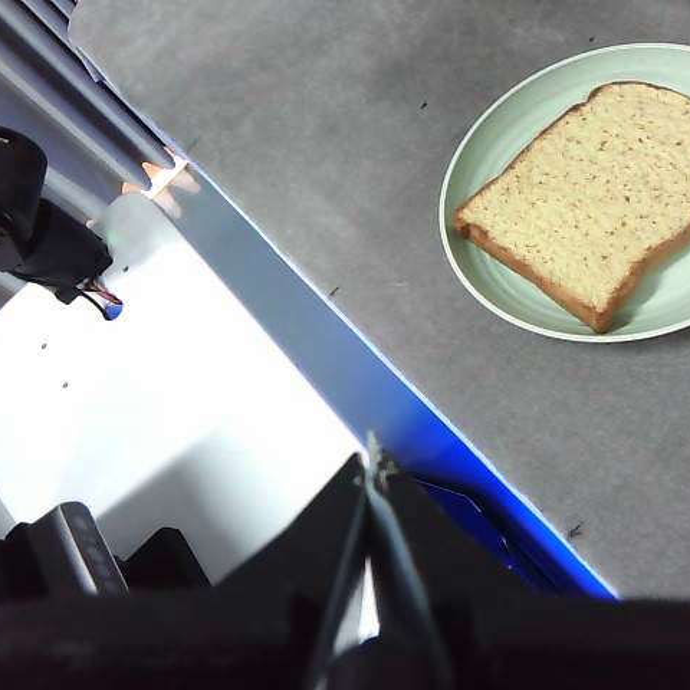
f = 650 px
> Is the bread at pixel column 623, row 178 narrow enough to fit between fingers with a 22 centimeters opening? (Y/N)
Y
> which way should the bread at pixel column 623, row 178 move sideways to be horizontally centered in the image? one word please.
Left
